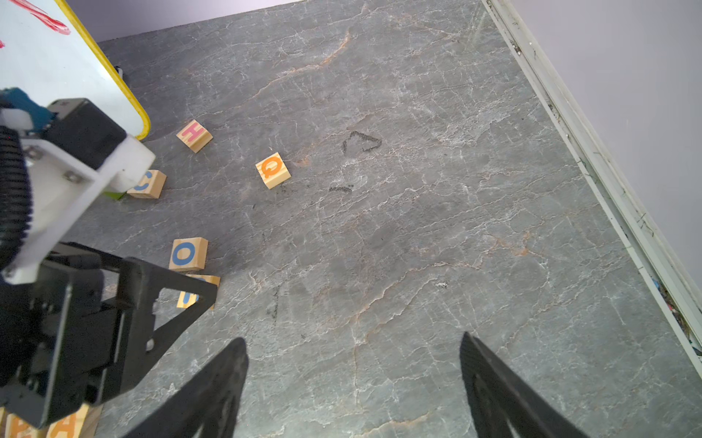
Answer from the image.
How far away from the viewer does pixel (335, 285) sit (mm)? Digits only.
250

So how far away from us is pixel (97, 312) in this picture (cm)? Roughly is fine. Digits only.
12

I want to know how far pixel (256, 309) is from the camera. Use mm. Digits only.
246

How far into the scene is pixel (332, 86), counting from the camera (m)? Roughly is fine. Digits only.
0.35

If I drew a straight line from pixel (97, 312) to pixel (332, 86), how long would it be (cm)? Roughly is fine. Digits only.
33

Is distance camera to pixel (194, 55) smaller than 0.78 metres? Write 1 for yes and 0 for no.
1

